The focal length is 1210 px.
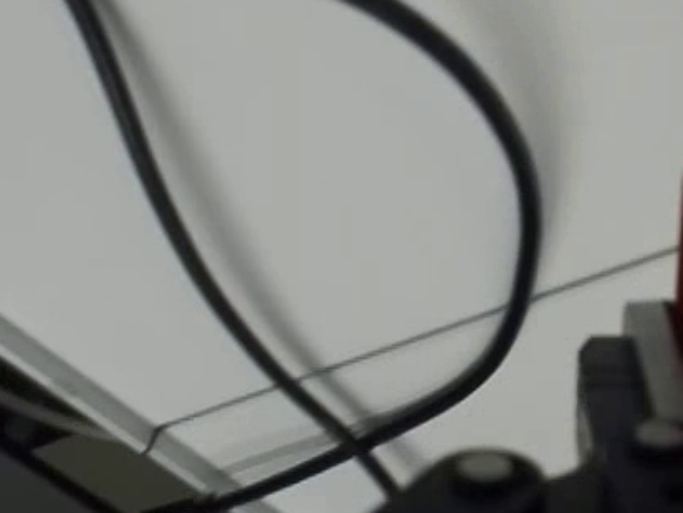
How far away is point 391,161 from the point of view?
35.6 cm

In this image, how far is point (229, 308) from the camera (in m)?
0.400

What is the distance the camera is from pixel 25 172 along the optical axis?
0.411 metres

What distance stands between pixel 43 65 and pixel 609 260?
176mm

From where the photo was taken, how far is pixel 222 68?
1.145 feet

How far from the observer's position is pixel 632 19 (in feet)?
0.959

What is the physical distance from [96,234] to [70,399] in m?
0.092

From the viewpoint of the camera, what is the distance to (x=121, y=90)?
349 millimetres

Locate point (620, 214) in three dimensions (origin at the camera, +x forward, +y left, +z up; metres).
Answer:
(0.343, -0.081, 0.012)

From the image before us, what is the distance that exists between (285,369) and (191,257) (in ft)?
0.206

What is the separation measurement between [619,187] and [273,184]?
0.355 ft

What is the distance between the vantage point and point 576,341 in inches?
15.46

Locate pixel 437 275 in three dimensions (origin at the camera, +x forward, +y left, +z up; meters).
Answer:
(0.390, -0.031, -0.006)

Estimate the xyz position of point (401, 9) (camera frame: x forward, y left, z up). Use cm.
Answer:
(26.4, -1.3, 5.4)

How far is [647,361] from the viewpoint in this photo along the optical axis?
0.146m

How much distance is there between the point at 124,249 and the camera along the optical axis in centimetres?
42.7
